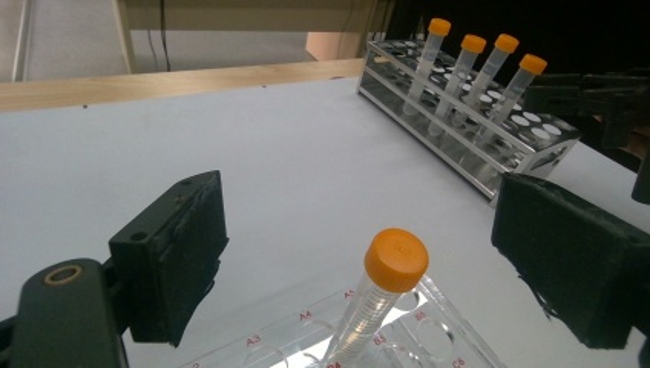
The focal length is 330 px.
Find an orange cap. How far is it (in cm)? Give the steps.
Position in the image: (396, 255)
Edges: (369, 247), (423, 274)
Size in the image = √((423 - 369)² + (274 - 247)²) = 60 px
Real size ≈ 2.0 cm
Distance = focal length · real size / size in the image = 330 · 2.0 / 60 = 11.0 cm
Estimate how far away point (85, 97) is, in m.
0.382
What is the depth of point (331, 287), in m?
0.240
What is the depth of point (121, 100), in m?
0.393
